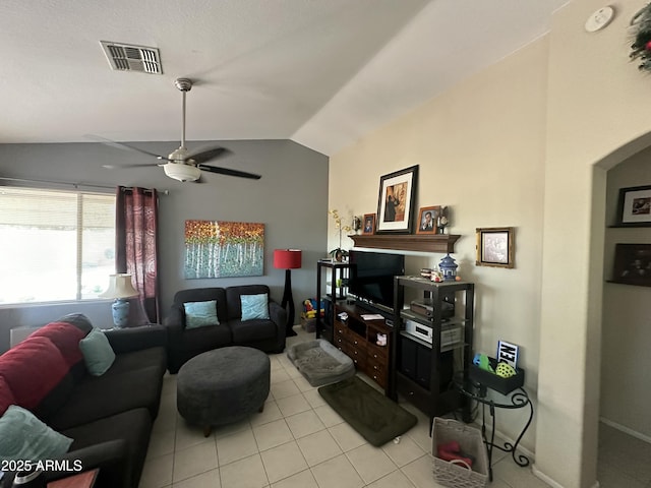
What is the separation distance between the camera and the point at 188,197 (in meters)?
3.84

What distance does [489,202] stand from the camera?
2195mm

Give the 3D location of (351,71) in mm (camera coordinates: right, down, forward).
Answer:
(246, -1638, 2471)

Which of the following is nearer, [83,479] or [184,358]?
[83,479]

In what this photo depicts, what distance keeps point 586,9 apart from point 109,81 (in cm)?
334

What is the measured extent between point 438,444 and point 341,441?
0.73 m

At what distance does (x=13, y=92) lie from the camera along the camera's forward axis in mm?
2078

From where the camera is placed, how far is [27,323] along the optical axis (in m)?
3.11

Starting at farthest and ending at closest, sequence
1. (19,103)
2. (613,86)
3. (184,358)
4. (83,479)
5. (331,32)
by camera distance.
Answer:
(184,358)
(19,103)
(331,32)
(613,86)
(83,479)

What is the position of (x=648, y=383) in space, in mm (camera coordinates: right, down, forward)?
(2532, 1097, 2039)

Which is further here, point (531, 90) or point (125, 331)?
point (125, 331)

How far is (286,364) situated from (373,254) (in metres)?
1.77

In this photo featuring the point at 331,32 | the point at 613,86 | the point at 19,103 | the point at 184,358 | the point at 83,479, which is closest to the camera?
the point at 83,479

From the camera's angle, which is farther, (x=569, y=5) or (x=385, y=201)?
(x=385, y=201)

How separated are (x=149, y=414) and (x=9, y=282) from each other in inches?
113

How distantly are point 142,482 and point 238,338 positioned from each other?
1.66m

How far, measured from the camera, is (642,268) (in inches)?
80.3

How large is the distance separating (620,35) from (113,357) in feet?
14.0

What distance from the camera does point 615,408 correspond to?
2189 mm

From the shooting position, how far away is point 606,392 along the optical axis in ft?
7.34

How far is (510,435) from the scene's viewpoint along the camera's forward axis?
2.05 m

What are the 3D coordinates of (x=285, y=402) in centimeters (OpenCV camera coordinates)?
(-39, 155, 254)

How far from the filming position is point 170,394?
2631 mm
